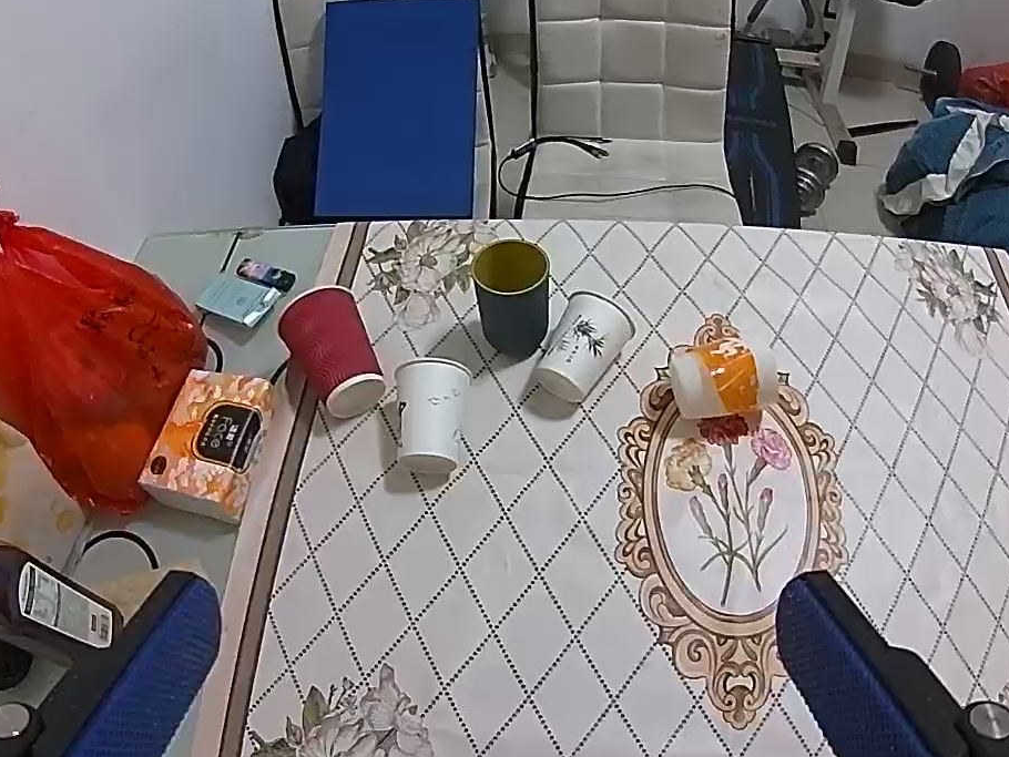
<question>In a frame centered on the red ribbed cup @ (320, 326) with image x pointing right, is the x coordinate of the dark green cup @ (511, 270) positive or negative?</question>
<answer>positive</answer>
<question>If the bottle @ (6, 595) were picked up and set down right beside the red ribbed cup @ (320, 326), would it have moved mostly toward the camera or away from the camera?</question>
<answer>away from the camera</answer>
<question>Along the image's horizontal, which way should someone push the bottle @ (6, 595) to move it toward the dark green cup @ (511, 270), right or left?</question>
<answer>right</answer>
<question>With pixel x increasing to the right, is the red ribbed cup @ (320, 326)'s x-coordinate minus the image centre's x positive or negative?</question>
<answer>negative</answer>
<question>Suppose the bottle @ (6, 595) and the red ribbed cup @ (320, 326) were shifted, keeping their distances from the camera, so it looked straight through both. Which would be in front, the bottle @ (6, 595) or the red ribbed cup @ (320, 326)?</question>
<answer>the bottle</answer>
<question>Rotating the image by a full turn, which half holds the bottle @ (6, 595), left or right?</question>
<answer>left</answer>
